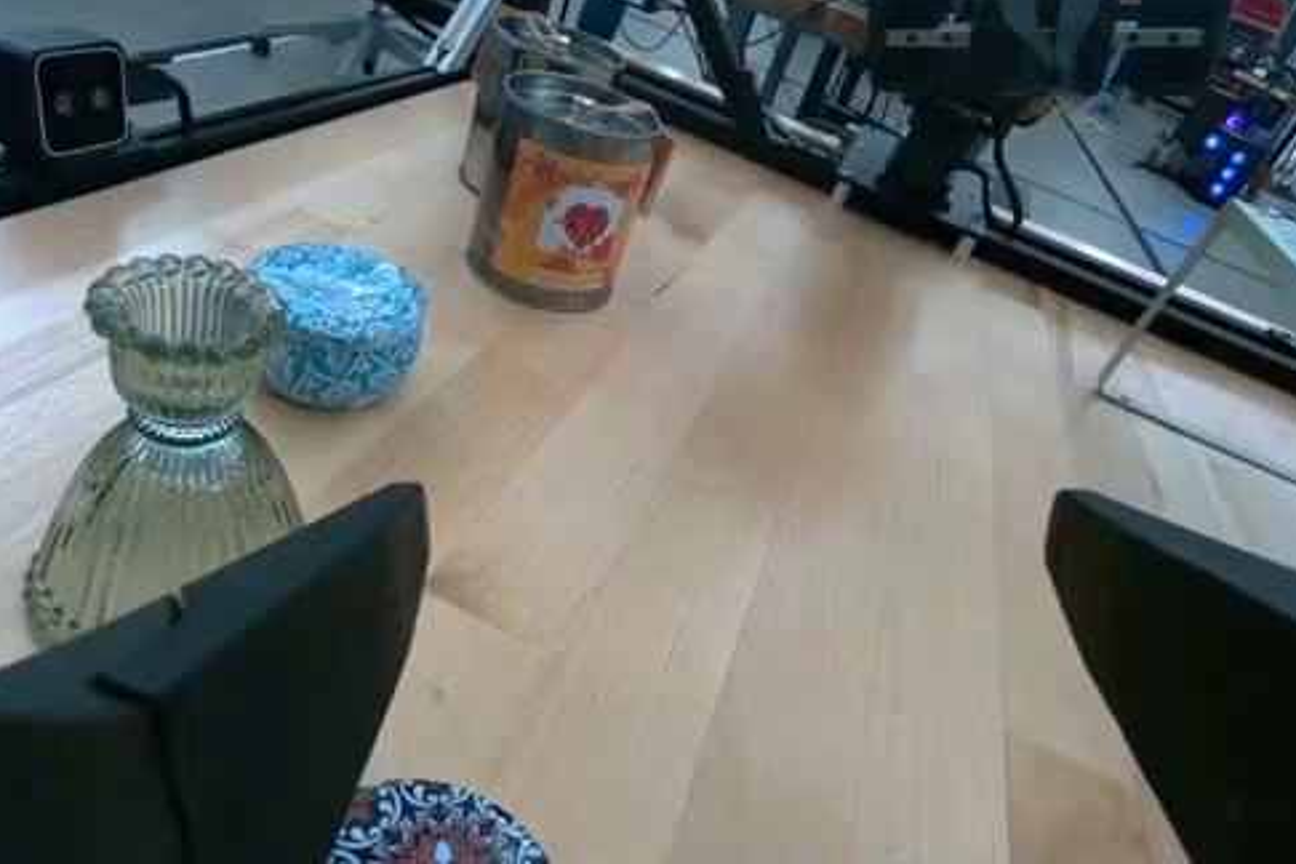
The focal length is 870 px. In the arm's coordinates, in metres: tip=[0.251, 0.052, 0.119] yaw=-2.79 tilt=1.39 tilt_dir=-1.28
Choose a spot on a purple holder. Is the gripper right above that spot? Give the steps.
Purple holder: pixel (433, 822)
Going straight down, the gripper lands: below the picture
Gap right in the picture ≈ -0.028 m
Gap up in the picture ≈ 0.011 m
Picture right, in the arm's axes = (cos(yaw), sin(yaw)) = (cos(-2.79), sin(-2.79)) = (-0.939, -0.344)
Picture up, in the arm's axes = (-sin(yaw), cos(yaw)) = (0.344, -0.939)
Move = gap right × picture right + gap up × picture up = -0.028 × (-0.939, -0.344) + 0.011 × (0.344, -0.939) = (0.030, -0.001) m
New position = tip + move = (0.251, 0.052) + (0.030, -0.001) = (0.281, 0.051) m
Length of the move = √(0.030² + (-0.001)²) = 0.030 m
Lined up (within 0.02 m)? 0.030 ≥ 0.02, so no
